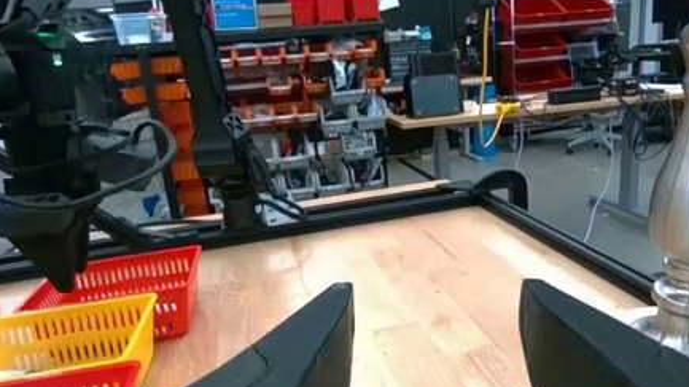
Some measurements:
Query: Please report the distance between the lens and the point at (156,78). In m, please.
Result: 2.62
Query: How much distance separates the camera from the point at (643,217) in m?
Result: 2.67
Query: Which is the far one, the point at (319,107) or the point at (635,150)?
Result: point at (635,150)
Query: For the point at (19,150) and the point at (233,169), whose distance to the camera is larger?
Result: point at (233,169)
